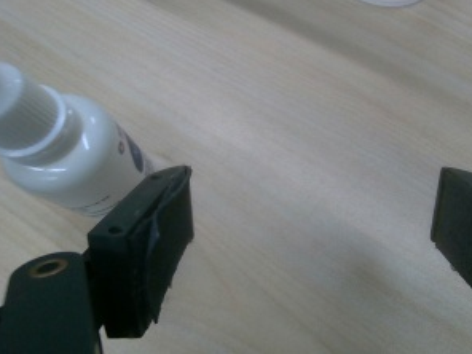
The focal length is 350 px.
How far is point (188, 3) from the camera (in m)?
0.177
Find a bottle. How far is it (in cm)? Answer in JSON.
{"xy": [55, 150], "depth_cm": 8.5}
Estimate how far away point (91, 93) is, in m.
0.158
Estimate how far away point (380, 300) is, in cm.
12.8
